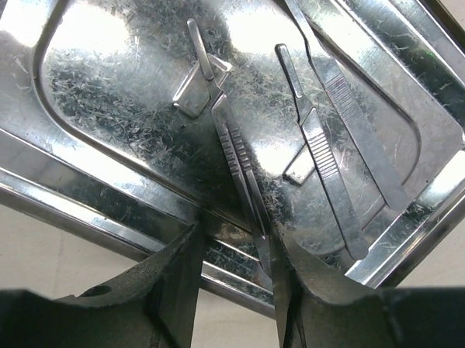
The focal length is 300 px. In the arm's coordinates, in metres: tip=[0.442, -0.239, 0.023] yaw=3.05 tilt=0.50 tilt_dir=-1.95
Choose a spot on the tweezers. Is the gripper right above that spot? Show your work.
Tweezers: at (228, 131)
Going straight down, the gripper lands at: (235, 222)
Gap right in the image ~ -0.003 m
Gap up in the image ~ 0.046 m
Image right, in the arm's axes = (cos(yaw), sin(yaw)) = (cos(3.05), sin(3.05)) = (-0.996, 0.091)
Image up, in the arm's axes = (-sin(yaw), cos(yaw)) = (-0.091, -0.996)
Move = gap right * image right + gap up * image up = -0.003 * (-0.996, 0.091) + 0.046 * (-0.091, -0.996) = (-0.001, -0.046) m
Goal = tip + move = (0.442, -0.239) + (-0.001, -0.046) = (0.441, -0.285) m
Length of the move = sqrt((-0.001)**2 + (-0.046)**2) = 0.046 m
Lined up (within 0.02 m)? 0.046 >= 0.02, so no
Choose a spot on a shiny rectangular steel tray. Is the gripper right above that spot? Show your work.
Shiny rectangular steel tray: at (119, 166)
Going straight down, the gripper lands at: (235, 222)
Gap right in the image ~ -0.051 m
Gap up in the image ~ 0.031 m
Image right, in the arm's axes = (cos(yaw), sin(yaw)) = (cos(3.05), sin(3.05)) = (-0.996, 0.091)
Image up, in the arm's axes = (-sin(yaw), cos(yaw)) = (-0.091, -0.996)
Move = gap right * image right + gap up * image up = -0.051 * (-0.996, 0.091) + 0.031 * (-0.091, -0.996) = (0.048, -0.036) m
Goal = tip + move = (0.442, -0.239) + (0.048, -0.036) = (0.490, -0.275) m
Length of the move = sqrt(0.048**2 + (-0.036)**2) = 0.060 m
Lined up (within 0.02 m)? 0.060 >= 0.02, so no
